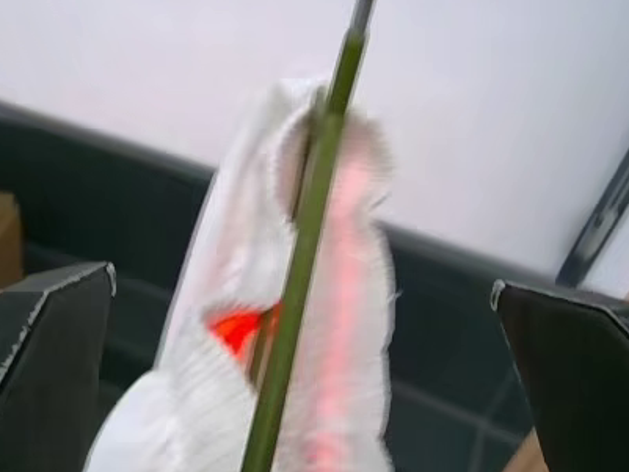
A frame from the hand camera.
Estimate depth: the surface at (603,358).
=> 7.9 cm
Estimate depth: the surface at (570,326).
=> 8.6 cm
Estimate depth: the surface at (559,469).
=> 8.8 cm
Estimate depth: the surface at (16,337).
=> 6.5 cm
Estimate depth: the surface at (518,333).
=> 10.1 cm
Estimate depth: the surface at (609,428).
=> 7.8 cm
